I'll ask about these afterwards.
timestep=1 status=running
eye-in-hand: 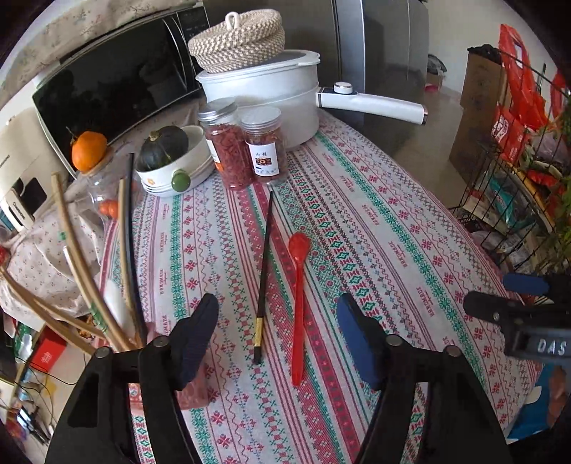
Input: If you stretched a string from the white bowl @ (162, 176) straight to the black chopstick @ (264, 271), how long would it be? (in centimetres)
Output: approx. 23.6 cm
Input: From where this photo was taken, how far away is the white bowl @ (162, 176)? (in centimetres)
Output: approx. 31.9 cm
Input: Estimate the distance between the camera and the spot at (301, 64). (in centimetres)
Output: approx. 25.7 cm
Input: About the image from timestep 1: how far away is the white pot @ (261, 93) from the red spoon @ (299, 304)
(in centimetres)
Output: approx. 31.0 cm
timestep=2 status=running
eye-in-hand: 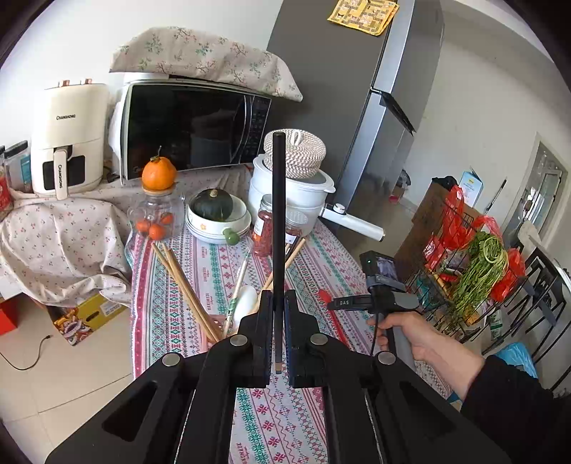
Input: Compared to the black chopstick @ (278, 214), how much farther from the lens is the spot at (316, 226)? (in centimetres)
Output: approx. 64.9 cm
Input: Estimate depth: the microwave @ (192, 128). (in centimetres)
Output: approx. 50.5 cm
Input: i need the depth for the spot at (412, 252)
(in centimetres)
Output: approx. 112.6 cm
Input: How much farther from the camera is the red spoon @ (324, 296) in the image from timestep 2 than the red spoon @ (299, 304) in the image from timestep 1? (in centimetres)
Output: 25.9 cm
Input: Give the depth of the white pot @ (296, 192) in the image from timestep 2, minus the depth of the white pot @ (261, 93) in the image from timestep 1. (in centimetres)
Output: 24.7 cm
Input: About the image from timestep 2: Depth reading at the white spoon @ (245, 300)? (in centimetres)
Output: approx. 26.7 cm
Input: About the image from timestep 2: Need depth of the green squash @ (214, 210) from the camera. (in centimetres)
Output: approx. 50.0 cm
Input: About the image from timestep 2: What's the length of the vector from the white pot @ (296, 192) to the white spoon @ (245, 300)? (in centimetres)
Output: approx. 34.0 cm
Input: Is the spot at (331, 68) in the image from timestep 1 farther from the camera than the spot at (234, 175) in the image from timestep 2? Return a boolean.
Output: false
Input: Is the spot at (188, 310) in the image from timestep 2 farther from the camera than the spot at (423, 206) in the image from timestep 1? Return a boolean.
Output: true
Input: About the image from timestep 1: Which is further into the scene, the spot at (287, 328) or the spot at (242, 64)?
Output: the spot at (242, 64)
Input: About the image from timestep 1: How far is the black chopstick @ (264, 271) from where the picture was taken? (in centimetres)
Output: approx. 26.7 cm
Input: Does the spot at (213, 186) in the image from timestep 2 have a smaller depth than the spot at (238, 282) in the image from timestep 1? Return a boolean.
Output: false
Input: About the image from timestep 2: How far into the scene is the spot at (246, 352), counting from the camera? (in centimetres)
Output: approx. 7.4 cm
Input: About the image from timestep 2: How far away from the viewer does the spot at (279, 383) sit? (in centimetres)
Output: approx. 30.0 cm
